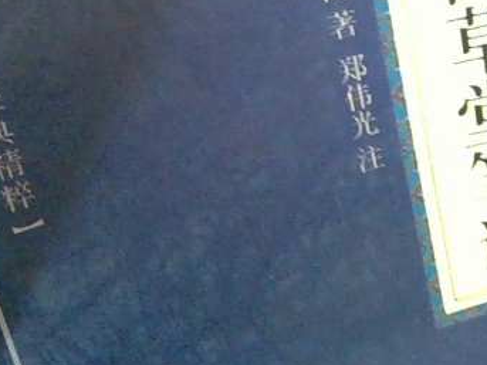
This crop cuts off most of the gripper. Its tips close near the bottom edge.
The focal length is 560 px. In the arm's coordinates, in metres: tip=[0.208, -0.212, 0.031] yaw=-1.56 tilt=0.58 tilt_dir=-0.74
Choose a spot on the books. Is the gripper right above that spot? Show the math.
Books: pixel (173, 232)
Where the gripper would land: (232, 344)
Error right in the picture ≈ -0.011 m
Error up in the picture ≈ 0.021 m
Picture right, in the arm's axes = (cos(yaw), sin(yaw)) = (cos(-1.56), sin(-1.56)) = (0.011, -1.000)
Picture up, in the arm's axes = (-sin(yaw), cos(yaw)) = (1.000, 0.011)
Move = error right · picture right + error up · picture up = -0.011 · (0.011, -1.000) + 0.021 · (1.000, 0.011) = (0.021, 0.011) m
New position = tip + move = (0.208, -0.212) + (0.021, 0.011) = (0.229, -0.201) m
Distance to move = √(0.021² + 0.011²) = 0.024 m
Lined up (within 0.02 m)? 0.024 ≥ 0.02, so no
